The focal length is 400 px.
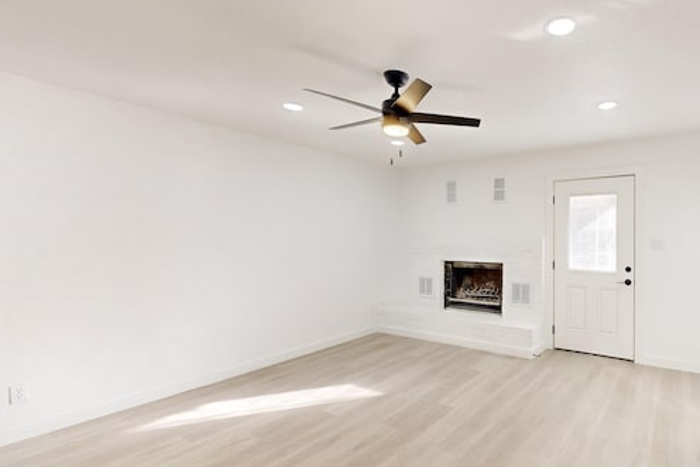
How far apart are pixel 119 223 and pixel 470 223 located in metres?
4.13

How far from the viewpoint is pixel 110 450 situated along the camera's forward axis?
2733 millimetres

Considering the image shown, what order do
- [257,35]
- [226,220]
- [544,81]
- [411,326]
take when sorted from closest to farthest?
[257,35] → [544,81] → [226,220] → [411,326]

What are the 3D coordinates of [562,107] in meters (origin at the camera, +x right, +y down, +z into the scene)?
(1.79, -1.05, 3.20)

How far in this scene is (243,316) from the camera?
4230 mm

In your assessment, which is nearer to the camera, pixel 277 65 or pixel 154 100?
pixel 277 65

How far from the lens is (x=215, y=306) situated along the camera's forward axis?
401 cm

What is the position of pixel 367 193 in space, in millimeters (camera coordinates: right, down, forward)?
(279, -564, 5720)

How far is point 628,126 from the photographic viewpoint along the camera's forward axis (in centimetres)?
365

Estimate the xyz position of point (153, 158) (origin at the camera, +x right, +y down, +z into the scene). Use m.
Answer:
(-1.67, -0.64, 3.61)

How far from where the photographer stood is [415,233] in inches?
240

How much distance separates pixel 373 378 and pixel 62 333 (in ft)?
8.43

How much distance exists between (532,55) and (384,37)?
92cm

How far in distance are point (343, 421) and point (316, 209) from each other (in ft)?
8.74

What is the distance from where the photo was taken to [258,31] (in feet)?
7.30

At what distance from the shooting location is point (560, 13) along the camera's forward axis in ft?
6.12

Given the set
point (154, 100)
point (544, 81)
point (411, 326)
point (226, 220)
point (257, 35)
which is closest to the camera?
point (257, 35)

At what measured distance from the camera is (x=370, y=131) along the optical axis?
416 cm

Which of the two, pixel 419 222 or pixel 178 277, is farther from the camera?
pixel 419 222

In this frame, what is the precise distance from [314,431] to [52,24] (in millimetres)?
2897

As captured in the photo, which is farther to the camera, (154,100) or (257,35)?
(154,100)

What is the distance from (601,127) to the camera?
12.2ft

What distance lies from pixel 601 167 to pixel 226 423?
460cm
